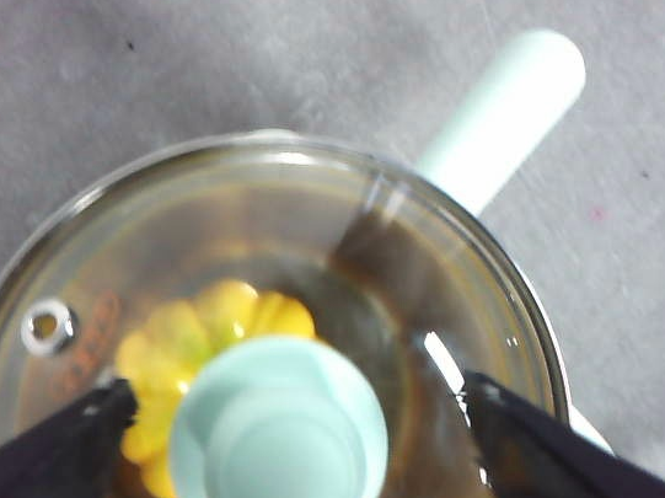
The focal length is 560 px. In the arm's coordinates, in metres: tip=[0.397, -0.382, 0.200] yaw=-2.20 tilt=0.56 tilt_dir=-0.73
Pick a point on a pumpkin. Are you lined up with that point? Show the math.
Pumpkin: at (192, 358)
Going straight down, the gripper lands at: (302, 394)
Offset right in the picture ≈ -0.028 m
Offset up in the picture ≈ 0.009 m
Picture right, in the arm's axes = (cos(yaw), sin(yaw)) = (cos(-2.20), sin(-2.20)) = (-0.589, -0.808)
Picture up, in the arm's axes = (-sin(yaw), cos(yaw)) = (0.808, -0.589)
Move = offset right * picture right + offset up * picture up = -0.028 * (-0.589, -0.808) + 0.009 * (0.808, -0.589) = (0.024, 0.017) m
Target = tip + move = (0.397, -0.382) + (0.024, 0.017) = (0.421, -0.365) m
Length of the move = sqrt(0.024^2 + 0.017^2) = 0.029 m
Lined up (within 0.02 m)? 0.029 >= 0.02, so no
